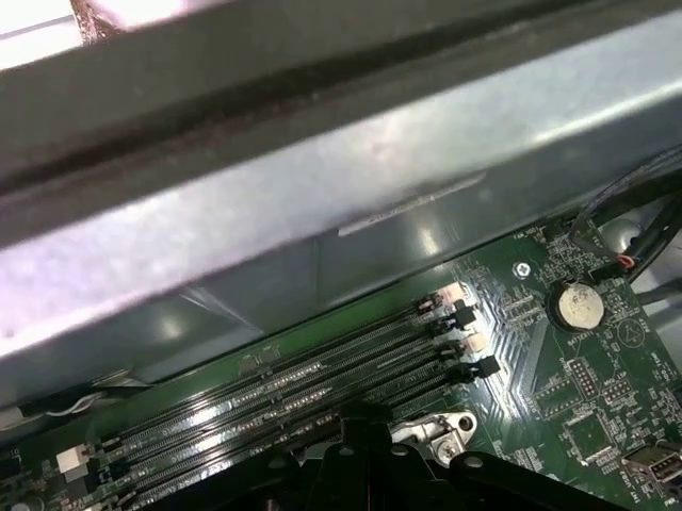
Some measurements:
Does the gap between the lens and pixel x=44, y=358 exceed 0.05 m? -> yes
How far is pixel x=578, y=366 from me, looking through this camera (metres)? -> 0.180
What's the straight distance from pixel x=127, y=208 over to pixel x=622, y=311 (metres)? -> 0.213
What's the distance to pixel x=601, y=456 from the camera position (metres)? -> 0.172
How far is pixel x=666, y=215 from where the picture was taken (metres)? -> 0.208
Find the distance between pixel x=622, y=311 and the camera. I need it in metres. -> 0.187
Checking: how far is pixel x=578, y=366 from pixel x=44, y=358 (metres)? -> 0.191
